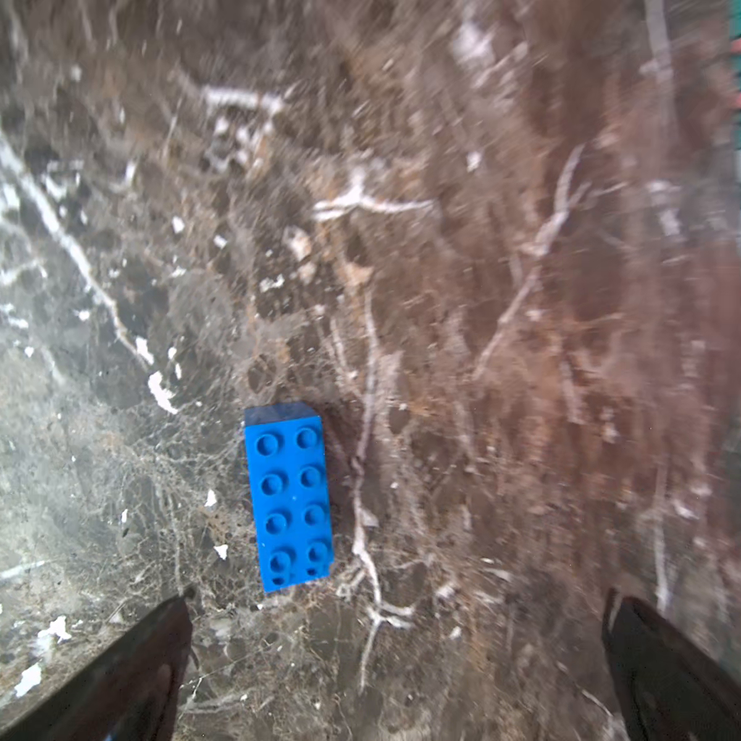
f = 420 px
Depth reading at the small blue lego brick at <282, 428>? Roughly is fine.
Roughly 18 cm
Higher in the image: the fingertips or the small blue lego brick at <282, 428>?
The small blue lego brick at <282, 428>
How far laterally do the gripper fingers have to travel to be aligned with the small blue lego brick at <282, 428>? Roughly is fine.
5 cm left
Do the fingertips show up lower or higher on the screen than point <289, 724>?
Higher
